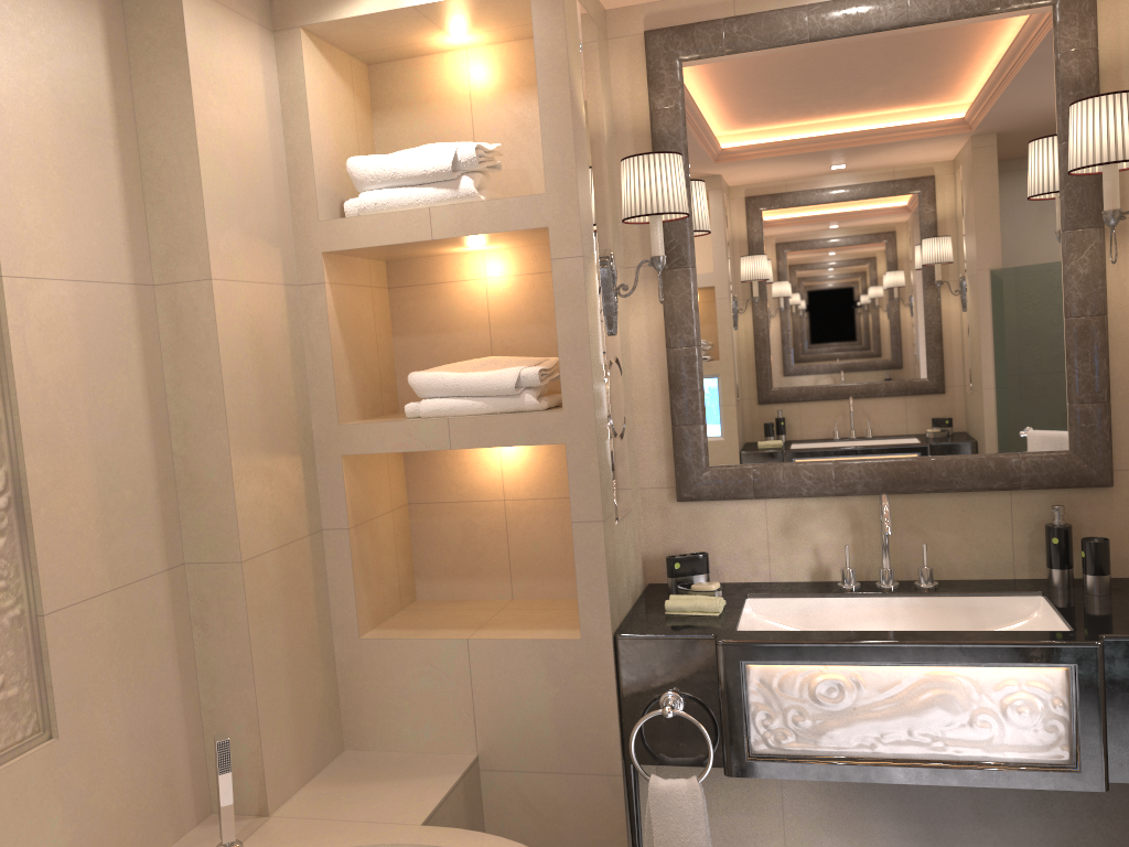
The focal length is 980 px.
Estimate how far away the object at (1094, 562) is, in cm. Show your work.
Endpoints: (1095, 536), (1097, 595)
Physical size: about 14.6 cm
Apparent size = sqrt((1097 - 1095)^2 + (595 - 536)^2) = 59 px
Depth = focal length * physical size / apparent size = 980 * 14.6 / 59 = 242.5 cm
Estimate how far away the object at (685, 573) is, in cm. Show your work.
Endpoints: (666, 573), (708, 573)
Physical size: about 11.9 cm
Apparent size = 708 - 666 = 42 px
Depth = focal length * physical size / apparent size = 980 * 11.9 / 42 = 277.7 cm
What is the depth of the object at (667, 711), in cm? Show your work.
Endpoints: (667, 690), (699, 783)
Physical size: about 23.5 cm
Apparent size = sqrt((699 - 667)^2 + (783 - 690)^2) = 98 px
Depth = focal length * physical size / apparent size = 980 * 23.5 / 98 = 235.0 cm
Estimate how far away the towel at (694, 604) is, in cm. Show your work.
Endpoints: (664, 604), (725, 605)
Physical size: about 15.8 cm
Apparent size = sqrt((725 - 664)^2 + (605 - 604)^2) = 61 px
Depth = focal length * physical size / apparent size = 980 * 15.8 / 61 = 253.8 cm
